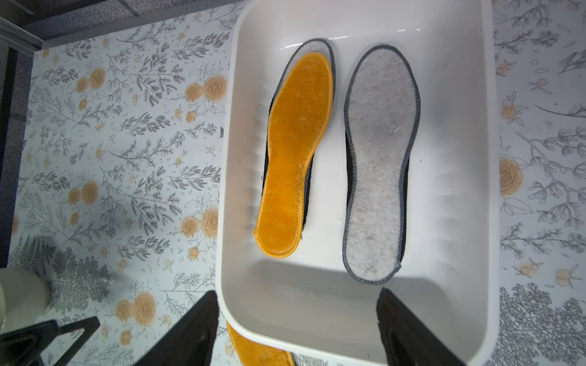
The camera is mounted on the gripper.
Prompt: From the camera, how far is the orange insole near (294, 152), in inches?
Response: I'd say 9.5 in.

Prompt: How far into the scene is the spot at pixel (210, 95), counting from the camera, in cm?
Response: 32.4 cm or so.

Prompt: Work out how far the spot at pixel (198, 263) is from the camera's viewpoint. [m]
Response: Roughly 0.302 m from the viewpoint.

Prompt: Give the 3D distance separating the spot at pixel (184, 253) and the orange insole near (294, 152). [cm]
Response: I get 22.4 cm.

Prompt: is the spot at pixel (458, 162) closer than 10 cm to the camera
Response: No

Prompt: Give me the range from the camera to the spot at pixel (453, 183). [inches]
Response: Around 8.0 in.

